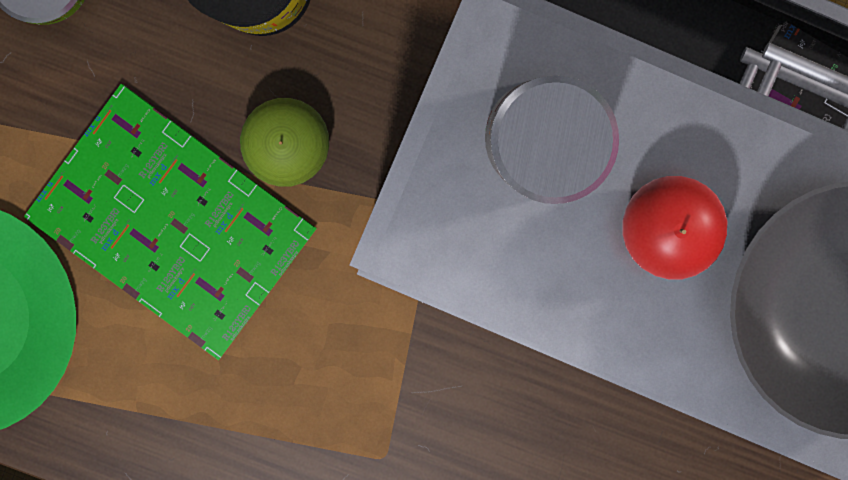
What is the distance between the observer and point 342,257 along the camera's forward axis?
60.19 inches

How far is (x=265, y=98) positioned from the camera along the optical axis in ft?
4.984

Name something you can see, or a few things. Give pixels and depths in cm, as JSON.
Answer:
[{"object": "can", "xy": [552, 139], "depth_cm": 99.4}]

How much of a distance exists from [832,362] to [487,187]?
0.813ft

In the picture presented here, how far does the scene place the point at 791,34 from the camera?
1308 mm

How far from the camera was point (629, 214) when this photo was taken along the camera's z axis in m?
1.068

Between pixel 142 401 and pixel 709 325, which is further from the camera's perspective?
pixel 142 401

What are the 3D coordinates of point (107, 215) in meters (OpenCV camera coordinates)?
(-0.277, -0.021, 1.517)

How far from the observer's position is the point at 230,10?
1.269m

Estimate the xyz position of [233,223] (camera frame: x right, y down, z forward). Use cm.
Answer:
(-16.7, -1.4, 151.7)

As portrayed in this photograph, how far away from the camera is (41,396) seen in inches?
59.87

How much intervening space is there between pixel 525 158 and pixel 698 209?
12.5 cm

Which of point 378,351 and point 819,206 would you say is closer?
point 819,206

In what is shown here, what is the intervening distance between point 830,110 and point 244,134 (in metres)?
0.486

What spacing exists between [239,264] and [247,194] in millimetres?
62

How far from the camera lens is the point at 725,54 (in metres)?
1.338

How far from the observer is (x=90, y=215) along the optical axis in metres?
1.517

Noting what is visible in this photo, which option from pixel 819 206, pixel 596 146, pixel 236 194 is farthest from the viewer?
pixel 236 194
